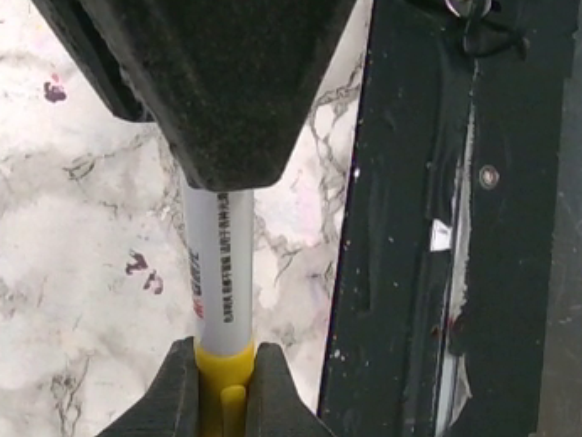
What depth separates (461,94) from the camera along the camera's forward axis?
1.165ft

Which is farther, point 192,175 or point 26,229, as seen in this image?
point 26,229

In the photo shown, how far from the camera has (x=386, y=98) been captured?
0.338m

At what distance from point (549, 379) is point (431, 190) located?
11.9 cm

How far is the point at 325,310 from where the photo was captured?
0.307 meters

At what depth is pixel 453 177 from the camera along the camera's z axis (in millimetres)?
346

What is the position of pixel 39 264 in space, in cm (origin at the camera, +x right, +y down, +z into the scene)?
(-10.2, 1.9, 26.2)

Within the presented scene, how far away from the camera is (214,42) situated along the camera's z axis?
0.214ft

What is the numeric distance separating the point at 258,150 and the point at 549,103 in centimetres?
33.5

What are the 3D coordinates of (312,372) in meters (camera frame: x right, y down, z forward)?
(0.010, 0.071, 0.300)

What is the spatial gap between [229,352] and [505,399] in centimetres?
26.4

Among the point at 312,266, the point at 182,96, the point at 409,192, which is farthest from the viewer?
the point at 409,192

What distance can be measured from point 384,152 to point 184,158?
0.864ft

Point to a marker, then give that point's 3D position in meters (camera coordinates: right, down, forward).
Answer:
(219, 259), at (-0.011, 0.006, 0.097)

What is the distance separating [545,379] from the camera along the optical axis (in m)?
0.348

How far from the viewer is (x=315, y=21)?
2.91 inches

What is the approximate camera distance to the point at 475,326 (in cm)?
33.6

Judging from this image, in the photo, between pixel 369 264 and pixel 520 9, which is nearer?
pixel 369 264
